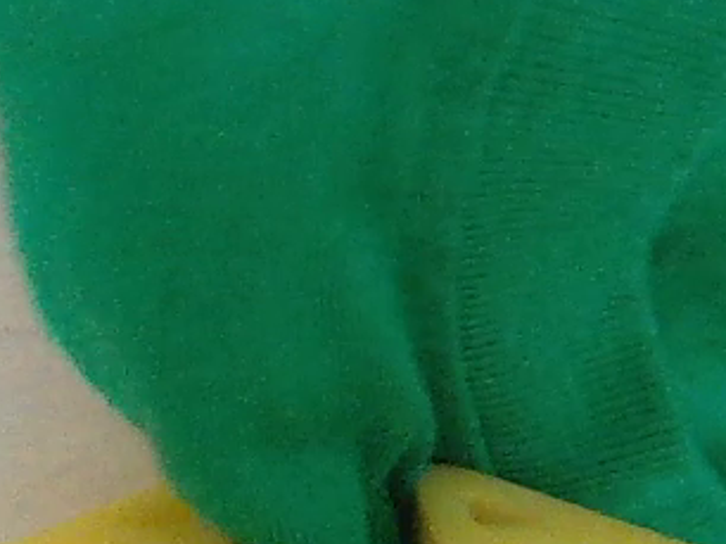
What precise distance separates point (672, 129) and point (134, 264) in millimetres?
53

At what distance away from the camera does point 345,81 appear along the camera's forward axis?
0.263ft

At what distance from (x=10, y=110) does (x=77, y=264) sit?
0.014m

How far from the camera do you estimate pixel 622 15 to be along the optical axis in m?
0.086

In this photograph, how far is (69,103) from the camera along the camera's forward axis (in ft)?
0.239

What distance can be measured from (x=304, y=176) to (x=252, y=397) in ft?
0.064

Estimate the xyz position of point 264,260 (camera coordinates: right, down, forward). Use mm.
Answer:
(-9, -1, 80)

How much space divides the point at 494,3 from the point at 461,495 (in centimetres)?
4.4

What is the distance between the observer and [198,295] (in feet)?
0.258

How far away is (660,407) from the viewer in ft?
0.323

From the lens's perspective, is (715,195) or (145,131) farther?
(715,195)

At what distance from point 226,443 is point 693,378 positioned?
5.2 cm

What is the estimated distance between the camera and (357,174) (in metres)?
0.083

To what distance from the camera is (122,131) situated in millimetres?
74

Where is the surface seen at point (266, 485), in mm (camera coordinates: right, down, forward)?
(-8, 18, 81)

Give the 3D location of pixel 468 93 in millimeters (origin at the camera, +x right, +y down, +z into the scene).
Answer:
(10, -17, 85)

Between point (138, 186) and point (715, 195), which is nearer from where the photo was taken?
point (138, 186)

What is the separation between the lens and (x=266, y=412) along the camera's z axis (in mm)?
82

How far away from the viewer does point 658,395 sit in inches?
3.87

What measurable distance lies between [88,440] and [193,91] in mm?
36
